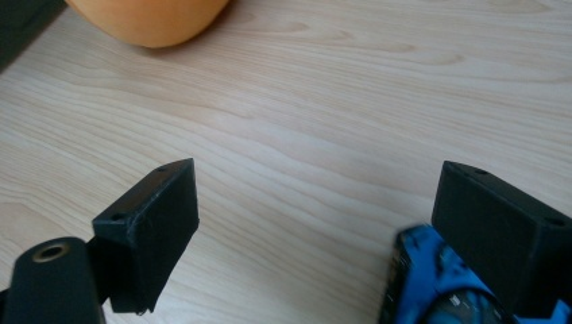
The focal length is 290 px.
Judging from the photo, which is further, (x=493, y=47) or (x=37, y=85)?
(x=37, y=85)

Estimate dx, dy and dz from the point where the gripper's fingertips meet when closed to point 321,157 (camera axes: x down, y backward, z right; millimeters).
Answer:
(-9, -73, 14)

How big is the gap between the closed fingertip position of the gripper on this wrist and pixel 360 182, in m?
0.072

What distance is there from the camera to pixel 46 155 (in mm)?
220

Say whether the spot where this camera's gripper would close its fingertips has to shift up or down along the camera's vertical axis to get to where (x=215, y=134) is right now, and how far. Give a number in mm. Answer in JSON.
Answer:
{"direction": "up", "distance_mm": 26}

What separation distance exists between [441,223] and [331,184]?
88 mm

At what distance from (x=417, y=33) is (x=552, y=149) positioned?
117mm

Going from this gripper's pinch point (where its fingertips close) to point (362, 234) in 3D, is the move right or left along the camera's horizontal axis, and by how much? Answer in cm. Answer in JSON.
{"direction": "right", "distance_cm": 3.4}

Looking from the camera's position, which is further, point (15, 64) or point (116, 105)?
point (15, 64)

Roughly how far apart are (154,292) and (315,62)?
0.192 meters

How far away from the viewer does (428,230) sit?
13.9cm

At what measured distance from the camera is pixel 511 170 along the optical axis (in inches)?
6.48

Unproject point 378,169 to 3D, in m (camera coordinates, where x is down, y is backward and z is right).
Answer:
(0.005, -0.177, 0.056)

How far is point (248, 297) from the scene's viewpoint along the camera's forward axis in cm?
15.6

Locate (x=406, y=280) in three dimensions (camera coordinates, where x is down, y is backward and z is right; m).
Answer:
(0.052, -0.128, 0.053)

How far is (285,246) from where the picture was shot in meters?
0.165

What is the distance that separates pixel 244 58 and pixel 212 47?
0.033m

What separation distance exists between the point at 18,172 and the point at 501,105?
34.0 centimetres

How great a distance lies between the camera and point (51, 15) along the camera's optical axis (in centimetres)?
30.1

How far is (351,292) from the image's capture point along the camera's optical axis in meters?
0.150

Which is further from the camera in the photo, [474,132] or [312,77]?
[312,77]

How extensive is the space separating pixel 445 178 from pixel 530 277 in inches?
1.29

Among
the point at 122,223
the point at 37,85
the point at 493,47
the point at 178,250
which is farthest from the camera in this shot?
the point at 37,85

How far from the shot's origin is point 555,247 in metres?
0.061

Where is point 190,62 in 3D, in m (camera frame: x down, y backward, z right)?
(-0.081, -0.241, -0.078)

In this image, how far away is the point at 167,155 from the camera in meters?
0.204

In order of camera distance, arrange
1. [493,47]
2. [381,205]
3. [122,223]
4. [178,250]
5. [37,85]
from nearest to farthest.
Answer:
[122,223]
[178,250]
[381,205]
[493,47]
[37,85]
